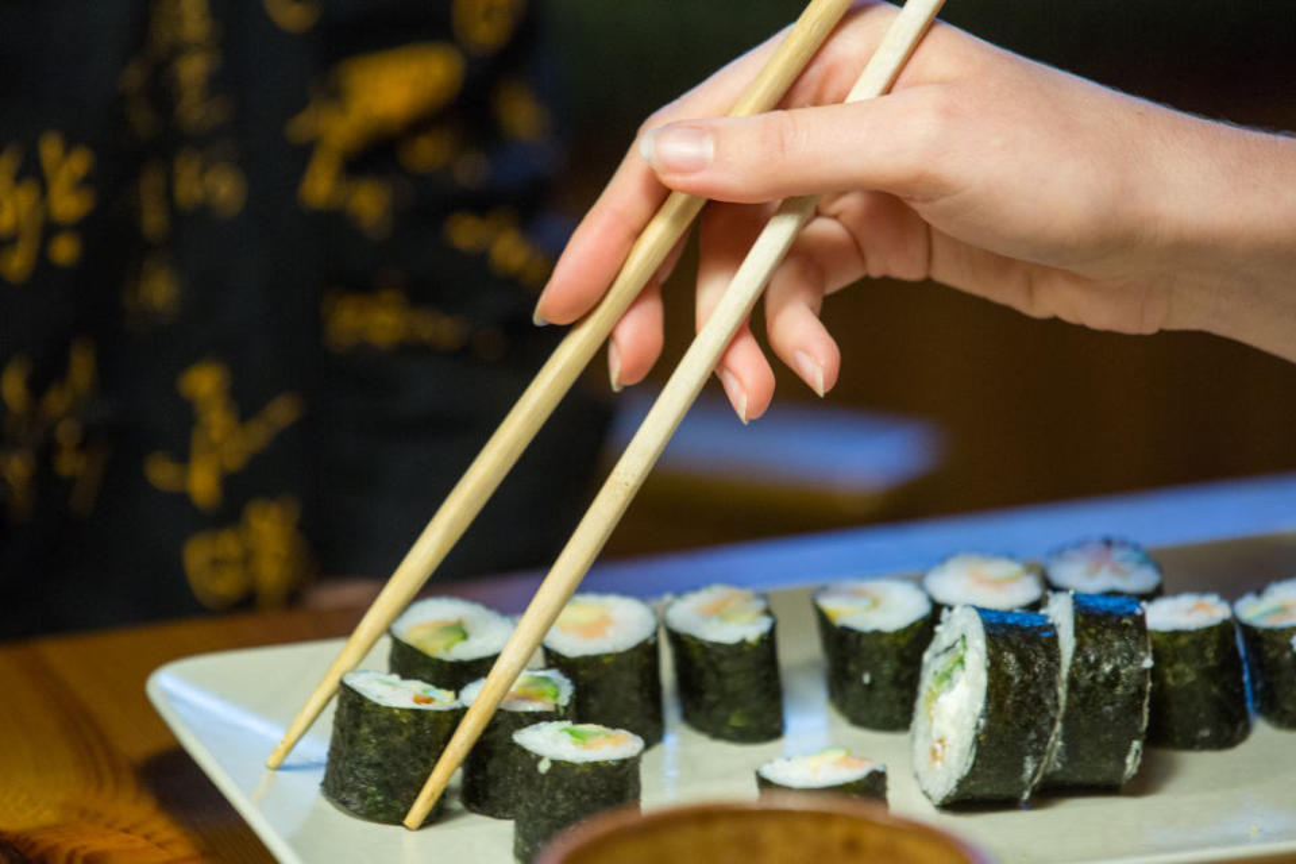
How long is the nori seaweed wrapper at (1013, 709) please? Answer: 0.037 m
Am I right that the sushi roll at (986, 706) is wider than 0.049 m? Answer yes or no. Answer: no
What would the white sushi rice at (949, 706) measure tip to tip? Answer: 0.040 m
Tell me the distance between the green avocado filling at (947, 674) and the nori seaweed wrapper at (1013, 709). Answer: 0.024 m
